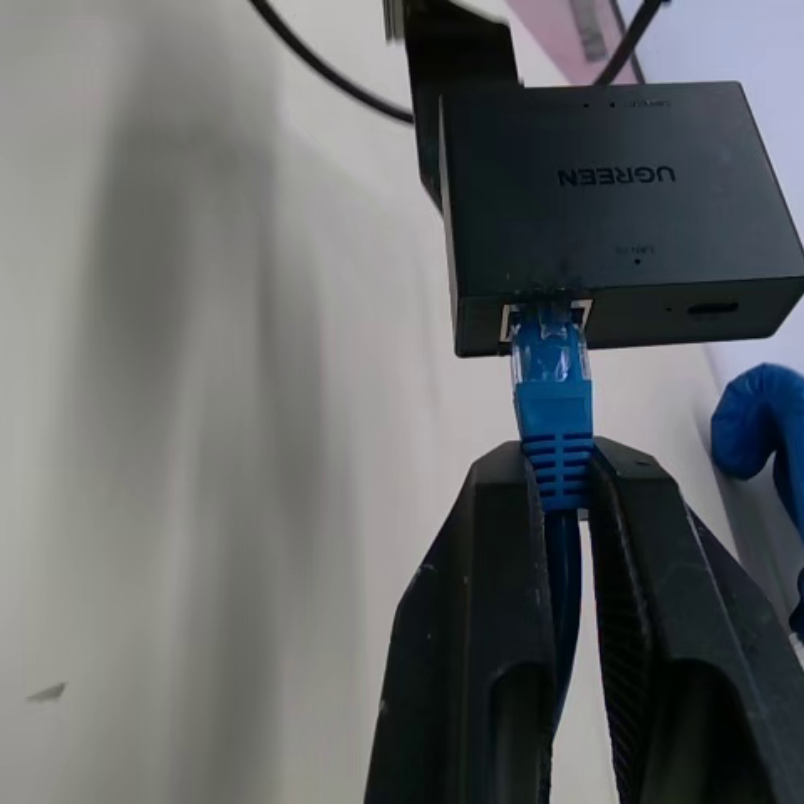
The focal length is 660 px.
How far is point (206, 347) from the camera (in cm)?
20.6
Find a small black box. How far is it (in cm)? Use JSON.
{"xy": [625, 200], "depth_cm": 11.1}
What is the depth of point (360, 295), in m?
0.281
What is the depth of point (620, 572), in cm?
7.0
